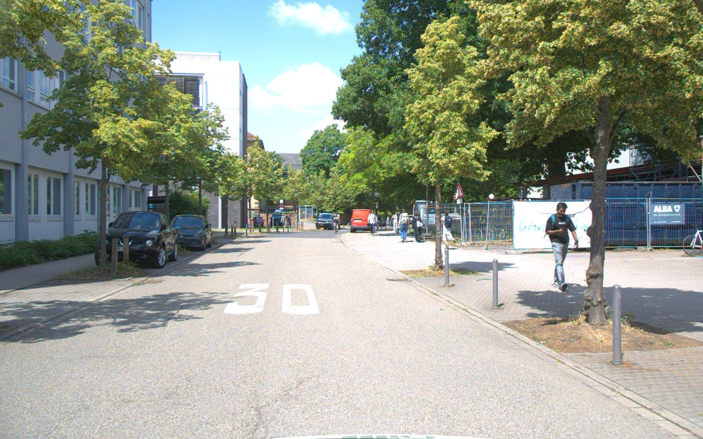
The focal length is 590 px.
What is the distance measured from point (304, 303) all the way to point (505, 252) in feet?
46.7

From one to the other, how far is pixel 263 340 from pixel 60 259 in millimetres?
14668

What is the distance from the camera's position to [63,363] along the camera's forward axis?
6105 millimetres

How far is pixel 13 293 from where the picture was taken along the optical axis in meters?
11.7

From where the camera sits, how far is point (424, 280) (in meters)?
14.1

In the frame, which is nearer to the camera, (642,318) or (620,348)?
(620,348)

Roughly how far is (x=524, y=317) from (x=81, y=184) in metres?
24.3

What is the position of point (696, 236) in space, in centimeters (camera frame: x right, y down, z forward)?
(1144, 68, 1991)

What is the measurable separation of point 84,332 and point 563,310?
7191mm

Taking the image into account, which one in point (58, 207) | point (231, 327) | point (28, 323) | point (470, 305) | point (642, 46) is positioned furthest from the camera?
point (58, 207)

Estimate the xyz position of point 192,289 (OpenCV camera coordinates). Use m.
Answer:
(-3.48, 1.47, 12.45)

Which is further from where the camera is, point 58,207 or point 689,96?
point 58,207

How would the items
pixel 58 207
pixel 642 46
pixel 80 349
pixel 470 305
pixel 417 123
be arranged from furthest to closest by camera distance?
pixel 58 207 → pixel 417 123 → pixel 470 305 → pixel 80 349 → pixel 642 46

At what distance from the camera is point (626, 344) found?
7.04 meters

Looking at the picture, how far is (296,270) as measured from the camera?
1634cm

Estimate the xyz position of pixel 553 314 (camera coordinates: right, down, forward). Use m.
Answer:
(3.05, 1.46, 9.22)

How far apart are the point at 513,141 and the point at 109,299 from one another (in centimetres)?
795

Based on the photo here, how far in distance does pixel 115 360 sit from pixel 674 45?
6819 mm

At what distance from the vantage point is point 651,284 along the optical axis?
12590 millimetres

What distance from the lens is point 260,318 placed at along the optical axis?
339 inches

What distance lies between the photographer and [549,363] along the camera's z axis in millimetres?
6368

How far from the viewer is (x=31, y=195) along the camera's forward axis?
2235cm
